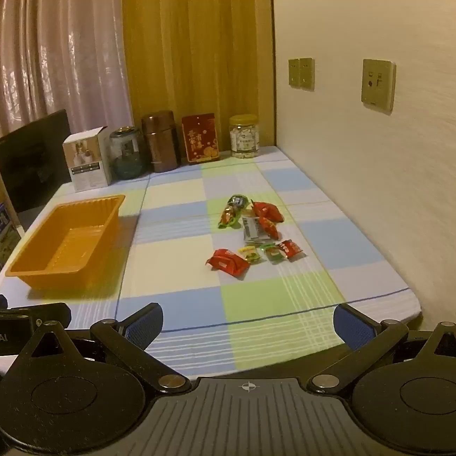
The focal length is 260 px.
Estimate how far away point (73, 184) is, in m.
0.728
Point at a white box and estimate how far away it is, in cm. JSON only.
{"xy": [86, 149], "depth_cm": 67.1}
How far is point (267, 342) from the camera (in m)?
0.321
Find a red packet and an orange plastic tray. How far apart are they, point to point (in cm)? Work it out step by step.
Red packet: at (224, 260), depth ≈ 42.6 cm
Orange plastic tray: at (62, 255), depth ≈ 48.6 cm
Gap across the image ≈ 37.8 cm
Depth gap = 48.6 − 42.6 = 6.0 cm
Total distance = √(gap across the image² + depth gap²) = √(37.8² + 6.0²) = 38.3 cm
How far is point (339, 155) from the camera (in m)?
0.535
